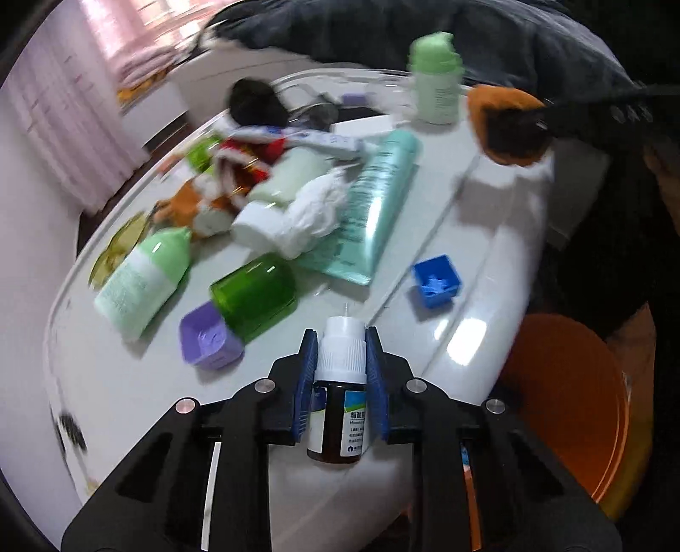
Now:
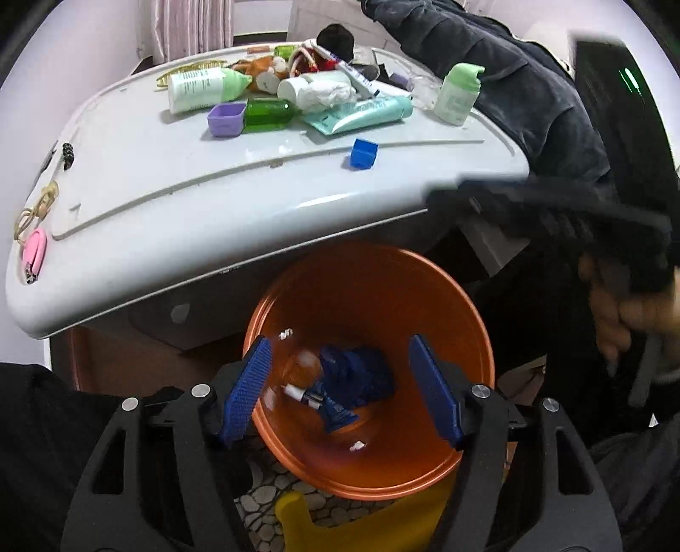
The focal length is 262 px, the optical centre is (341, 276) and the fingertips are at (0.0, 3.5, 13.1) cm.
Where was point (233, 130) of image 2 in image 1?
[230, 354]
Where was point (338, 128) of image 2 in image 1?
[371, 258]
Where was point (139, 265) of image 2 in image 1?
out of view
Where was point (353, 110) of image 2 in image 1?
[363, 208]
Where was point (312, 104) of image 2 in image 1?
[309, 245]
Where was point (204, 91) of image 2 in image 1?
[146, 297]
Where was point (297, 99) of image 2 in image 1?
[281, 249]
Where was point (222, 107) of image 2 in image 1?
[187, 321]
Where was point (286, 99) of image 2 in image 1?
[263, 254]
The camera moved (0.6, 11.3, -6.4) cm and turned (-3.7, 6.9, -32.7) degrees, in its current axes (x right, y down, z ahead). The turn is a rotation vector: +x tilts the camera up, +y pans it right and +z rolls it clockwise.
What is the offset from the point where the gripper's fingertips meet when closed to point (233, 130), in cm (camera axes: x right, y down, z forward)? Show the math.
Match in image 1: (230, 354)
Lens distortion: too large to triangulate
Estimated depth ≈ 18.2 cm
Right of the camera ≈ -9.0 cm
Down from the camera ≈ -12.2 cm
Offset = (right, down, depth) − fingertips = (-9.0, -12.2, 18.2) − (0.0, 3.5, 13.1) = (-9.0, -15.7, 5.1) cm
Would the fingertips close on that exact spot? no
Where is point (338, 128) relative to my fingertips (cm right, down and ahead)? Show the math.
Match in image 1: (371, 258)
Lens distortion: too large to triangulate
Estimated depth ≈ 19.9 cm
Right of the camera ≈ -0.2 cm
Down from the camera ≈ -12.7 cm
Offset = (right, down, depth) − fingertips = (-0.2, -12.7, 19.9) − (0.0, 3.5, 13.1) = (-0.2, -16.2, 6.8) cm
Would the fingertips close on that exact spot? no
